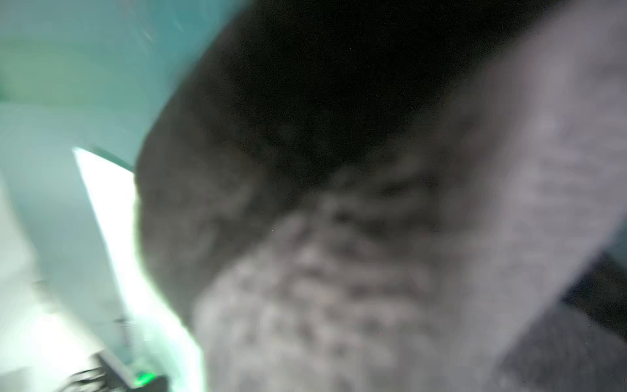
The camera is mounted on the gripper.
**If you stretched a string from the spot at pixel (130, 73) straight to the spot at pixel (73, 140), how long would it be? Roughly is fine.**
0.09 m

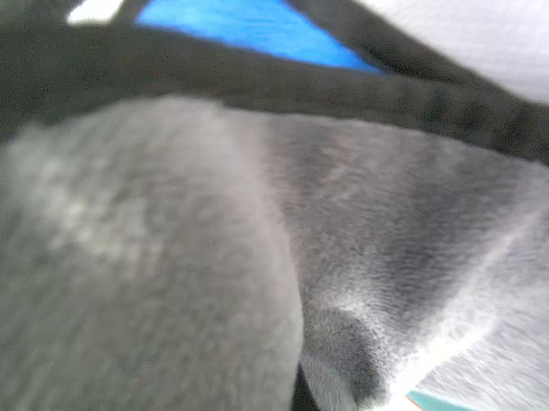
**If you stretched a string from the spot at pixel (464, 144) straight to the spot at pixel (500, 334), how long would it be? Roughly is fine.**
0.06 m

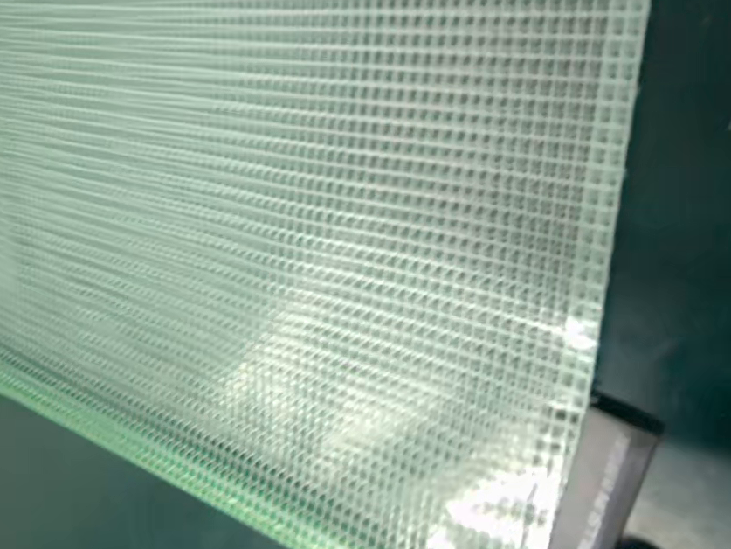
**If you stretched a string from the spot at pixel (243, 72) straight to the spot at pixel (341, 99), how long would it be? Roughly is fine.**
0.03 m

